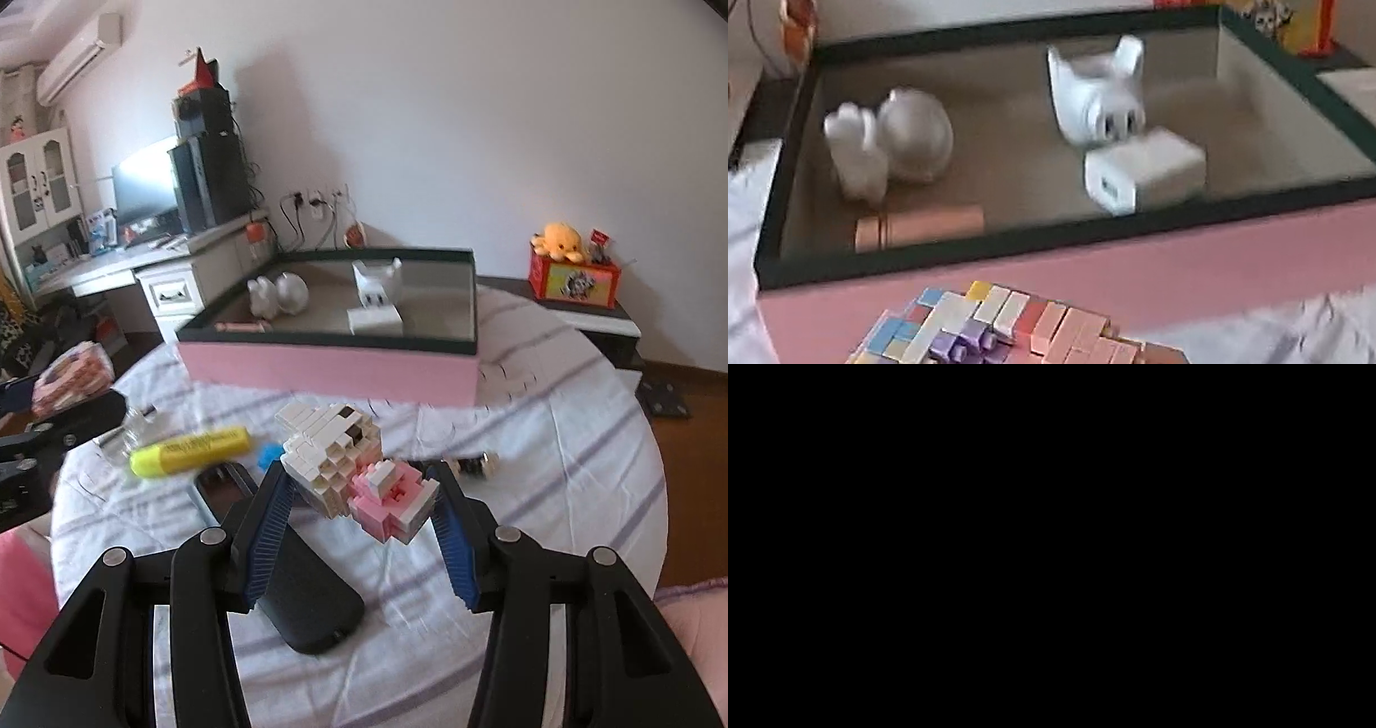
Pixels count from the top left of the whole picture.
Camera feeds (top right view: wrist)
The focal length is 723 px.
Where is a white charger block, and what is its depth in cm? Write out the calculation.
Location: (1143, 175)
Opposite edges: (1085, 185), (1205, 155)
Size in the image = sqrt((1205 - 1085)**2 + (185 - 155)**2) = 124 px
Real size ~ 6.3 cm
Distance from the camera = focal length * real size / size in the image = 723 * 6.3 / 124 = 36.7 cm
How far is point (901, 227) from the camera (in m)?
0.28
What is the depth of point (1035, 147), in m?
0.42
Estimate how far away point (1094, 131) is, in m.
0.38
